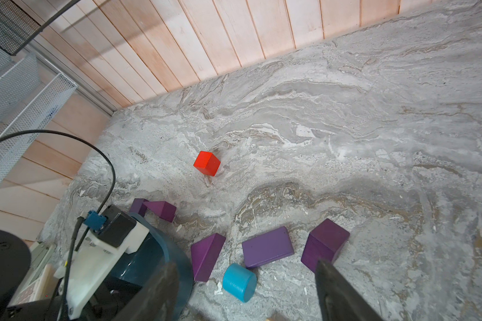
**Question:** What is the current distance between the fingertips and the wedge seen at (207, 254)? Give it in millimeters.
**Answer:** 179

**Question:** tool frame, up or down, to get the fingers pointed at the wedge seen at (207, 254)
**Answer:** down

